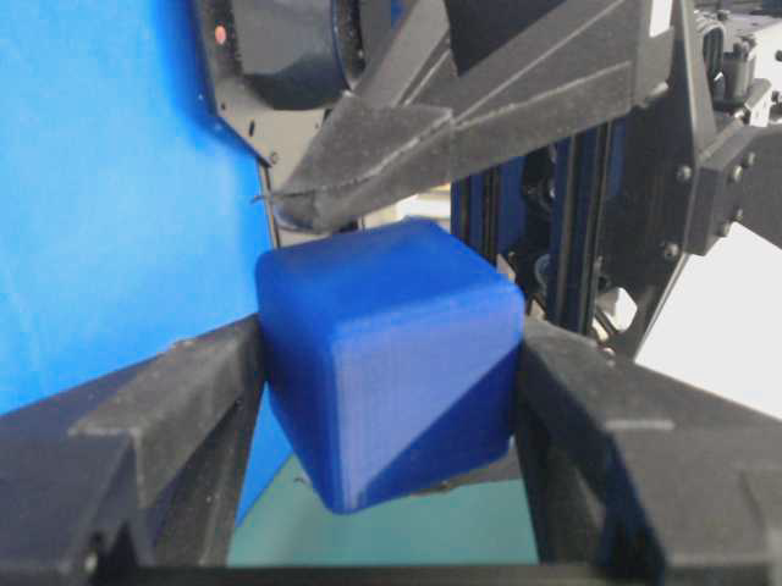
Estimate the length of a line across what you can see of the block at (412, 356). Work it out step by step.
Real span ~ 4.9 cm
Edge pixels: (270, 391), (522, 330)
Span in the image = sqrt((522 - 270)**2 + (391 - 330)**2) = 259 px
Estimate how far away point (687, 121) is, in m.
0.194
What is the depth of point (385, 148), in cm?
13.4
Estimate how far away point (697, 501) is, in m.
0.078
